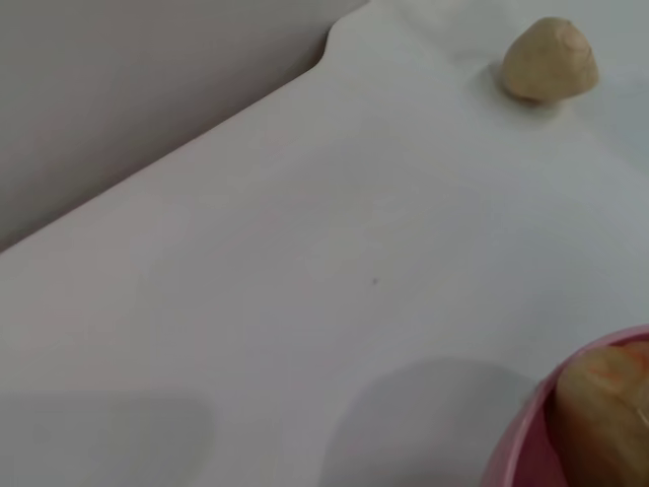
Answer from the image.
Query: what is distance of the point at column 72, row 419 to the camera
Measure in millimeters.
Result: 256 mm from the camera.
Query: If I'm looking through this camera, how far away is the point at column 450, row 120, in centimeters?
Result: 40.8 cm.
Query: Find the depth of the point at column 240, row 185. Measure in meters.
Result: 0.346 m, roughly.
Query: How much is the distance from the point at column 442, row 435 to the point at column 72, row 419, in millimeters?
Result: I'd say 159 mm.
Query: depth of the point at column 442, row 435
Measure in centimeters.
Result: Its depth is about 27.9 cm.
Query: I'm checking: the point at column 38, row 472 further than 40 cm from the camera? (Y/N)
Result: N.
